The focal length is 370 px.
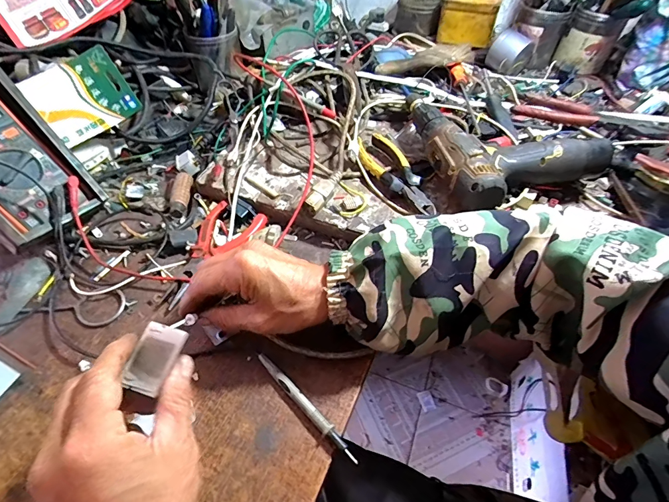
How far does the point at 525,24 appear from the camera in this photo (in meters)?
0.69

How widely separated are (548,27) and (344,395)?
720 millimetres

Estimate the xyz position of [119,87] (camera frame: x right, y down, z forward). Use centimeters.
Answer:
(-27.0, -20.5, 46.6)

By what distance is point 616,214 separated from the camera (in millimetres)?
436

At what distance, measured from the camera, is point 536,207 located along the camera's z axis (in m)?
0.44

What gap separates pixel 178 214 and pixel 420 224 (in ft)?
0.97

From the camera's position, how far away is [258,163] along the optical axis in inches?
19.40

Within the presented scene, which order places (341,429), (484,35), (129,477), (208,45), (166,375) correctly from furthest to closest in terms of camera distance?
(484,35) > (208,45) > (341,429) > (166,375) > (129,477)

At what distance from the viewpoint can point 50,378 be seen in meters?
0.33

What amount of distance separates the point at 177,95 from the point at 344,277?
478 mm

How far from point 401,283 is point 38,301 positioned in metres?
0.36

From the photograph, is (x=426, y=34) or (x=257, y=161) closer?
(x=257, y=161)

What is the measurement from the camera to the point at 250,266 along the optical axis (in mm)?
292

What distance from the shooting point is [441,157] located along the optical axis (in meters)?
0.42

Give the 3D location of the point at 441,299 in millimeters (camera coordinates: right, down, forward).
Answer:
(88, 40, 306)

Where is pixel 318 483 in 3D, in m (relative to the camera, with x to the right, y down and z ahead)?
(-0.012, 0.182, 0.291)

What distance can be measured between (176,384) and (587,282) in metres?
0.30

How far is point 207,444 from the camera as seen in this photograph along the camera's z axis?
306 mm

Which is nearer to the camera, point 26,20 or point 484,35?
point 26,20

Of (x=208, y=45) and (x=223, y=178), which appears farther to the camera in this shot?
(x=208, y=45)

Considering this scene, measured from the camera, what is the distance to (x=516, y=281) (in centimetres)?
31.4

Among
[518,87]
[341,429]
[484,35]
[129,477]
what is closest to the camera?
[129,477]

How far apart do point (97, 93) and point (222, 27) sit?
0.22 metres
